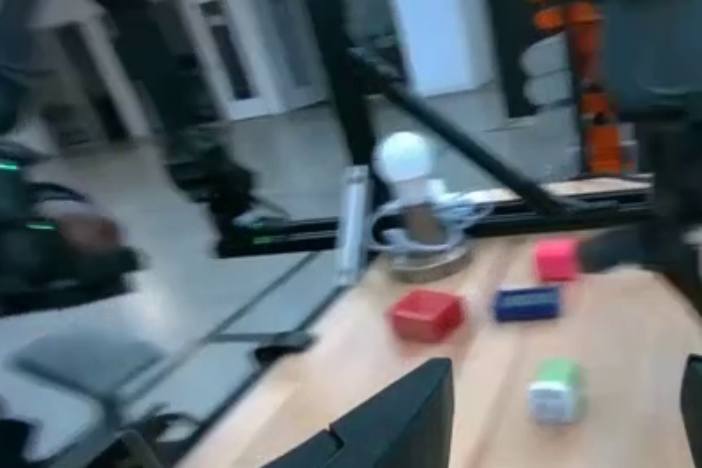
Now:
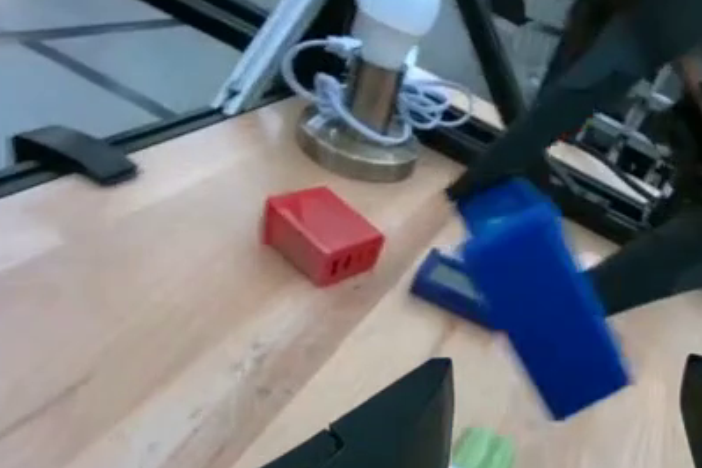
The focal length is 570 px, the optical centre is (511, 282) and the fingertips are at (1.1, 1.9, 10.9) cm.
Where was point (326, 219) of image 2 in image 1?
[425, 304]
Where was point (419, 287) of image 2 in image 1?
[500, 315]
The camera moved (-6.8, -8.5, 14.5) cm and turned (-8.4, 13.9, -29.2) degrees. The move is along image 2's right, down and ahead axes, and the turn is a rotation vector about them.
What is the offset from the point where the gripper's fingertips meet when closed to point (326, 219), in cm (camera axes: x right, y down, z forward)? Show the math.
Same point in image 1: (425, 304)
Lens distortion: small
With the camera's turn undone = (425, 304) rotated by (8.4, -13.9, 29.2) degrees = (302, 137)
Shift in y = 137 − 219 = -82 px
Pixels from centre = 137 − 282 = -145 px
Depth = (focal length × move down − pixels from centre × move ahead) / shift = (570 × (-8.5) − (-145) × 14.5) / (-82) = (-4845 − (-2102.5)) / (-82) = -2742.5 / (-82) = 33.4 cm
Right of the camera = (x − centre x) × depth / focal length = (326 − 511) × 33.4 / 570 = -10.8 cm
Down from the camera = (y − centre y) × depth / focal length = (219 − 282) × 33.4 / 570 = -3.7 cm
From the fingertips = (right, down, depth) − fingertips = (-10.8, -3.7, 33.4) − (1.1, 1.9, 10.9) = (-11.9, -5.6, 22.5) cm
Between the fingers? no
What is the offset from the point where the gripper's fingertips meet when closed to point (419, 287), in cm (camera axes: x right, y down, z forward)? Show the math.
Same point in image 1: (500, 315)
Lens distortion: small
With the camera's turn undone = (500, 315) rotated by (8.4, -13.9, 29.2) degrees = (370, 189)
Shift in y = 189 − 287 = -98 px
Pixels from centre = 189 − 282 = -93 px
Depth = (focal length × move down − pixels from centre × move ahead) / shift = (570 × (-8.5) − (-93) × 14.5) / (-98) = (-4845 − (-1348.5)) / (-98) = -3496.5 / (-98) = 35.7 cm
Right of the camera = (x − centre x) × depth / focal length = (419 − 511) × 35.7 / 570 = -5.8 cm
Down from the camera = (y − centre y) × depth / focal length = (287 − 282) × 35.7 / 570 = 0.3 cm
From the fingertips = (right, down, depth) − fingertips = (-5.8, 0.3, 35.7) − (1.1, 1.9, 10.9) = (-6.9, -1.6, 24.8) cm
Between the fingers? no
